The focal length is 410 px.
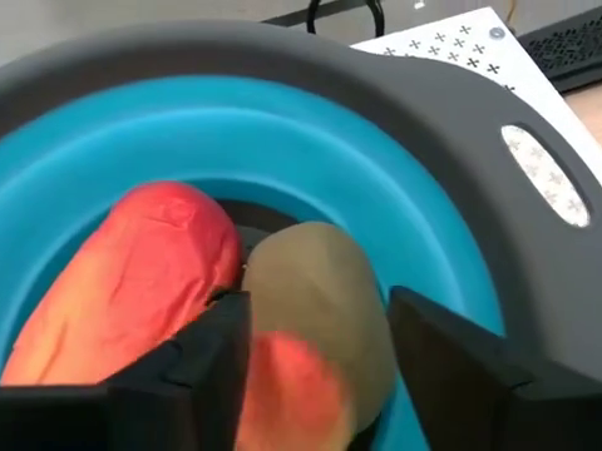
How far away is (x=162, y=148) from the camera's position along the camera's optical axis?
0.157 m

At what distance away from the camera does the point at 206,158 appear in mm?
161

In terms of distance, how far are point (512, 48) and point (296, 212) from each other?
0.168 meters

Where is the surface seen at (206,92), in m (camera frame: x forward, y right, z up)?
(0.148, -0.035, 0.049)

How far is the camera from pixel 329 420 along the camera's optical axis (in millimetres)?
112

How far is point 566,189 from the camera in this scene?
11.4 cm

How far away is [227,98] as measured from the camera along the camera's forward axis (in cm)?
14.9

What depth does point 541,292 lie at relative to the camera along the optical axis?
0.101 m

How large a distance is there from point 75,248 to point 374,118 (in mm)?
126

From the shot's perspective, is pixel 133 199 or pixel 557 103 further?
pixel 557 103

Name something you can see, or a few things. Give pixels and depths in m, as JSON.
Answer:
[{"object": "bowl", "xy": [528, 312], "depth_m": 0.101}]

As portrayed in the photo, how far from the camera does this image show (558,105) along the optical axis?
220 mm

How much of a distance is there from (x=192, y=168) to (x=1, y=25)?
6.868 ft

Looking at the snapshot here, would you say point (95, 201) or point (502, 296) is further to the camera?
point (95, 201)

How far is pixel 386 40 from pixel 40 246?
210 millimetres

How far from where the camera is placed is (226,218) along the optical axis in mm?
152

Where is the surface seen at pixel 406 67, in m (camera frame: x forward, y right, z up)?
(0.130, 0.033, 0.050)

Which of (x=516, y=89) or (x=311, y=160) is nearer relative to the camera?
(x=311, y=160)
